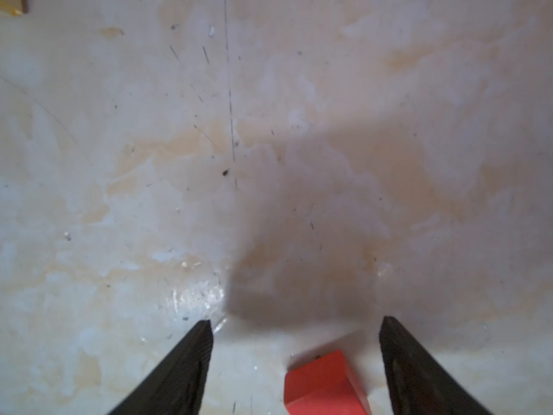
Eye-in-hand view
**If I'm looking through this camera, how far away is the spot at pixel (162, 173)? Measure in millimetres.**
106

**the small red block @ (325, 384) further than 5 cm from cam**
yes

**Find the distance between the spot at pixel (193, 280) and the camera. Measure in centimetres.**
11.2

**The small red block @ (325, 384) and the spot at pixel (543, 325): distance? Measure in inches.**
4.0

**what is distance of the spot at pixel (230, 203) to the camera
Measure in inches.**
4.1

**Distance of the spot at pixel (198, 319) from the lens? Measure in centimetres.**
11.5

